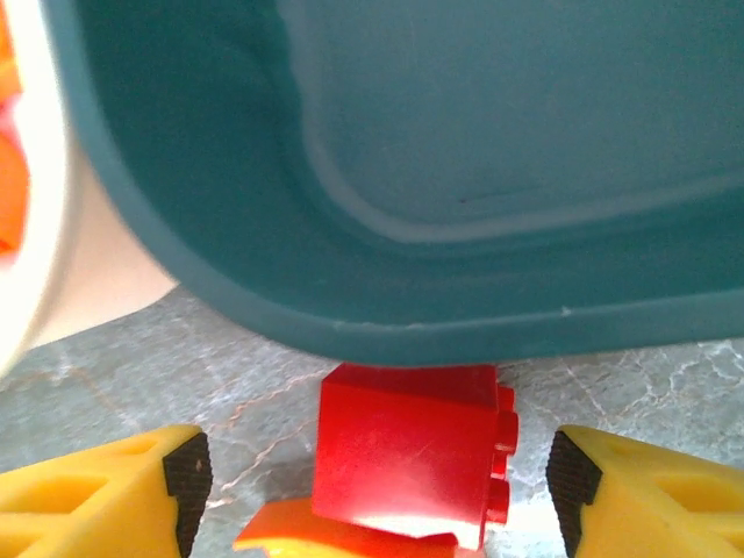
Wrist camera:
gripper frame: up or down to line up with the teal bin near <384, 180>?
up

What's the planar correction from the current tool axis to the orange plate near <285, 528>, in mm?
25 mm left / 44 mm down

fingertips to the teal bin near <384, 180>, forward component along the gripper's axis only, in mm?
49 mm

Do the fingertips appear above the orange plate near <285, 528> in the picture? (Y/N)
Y

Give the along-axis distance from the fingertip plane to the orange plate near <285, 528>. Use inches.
0.5 in

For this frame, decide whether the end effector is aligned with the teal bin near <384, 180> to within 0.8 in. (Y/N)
N

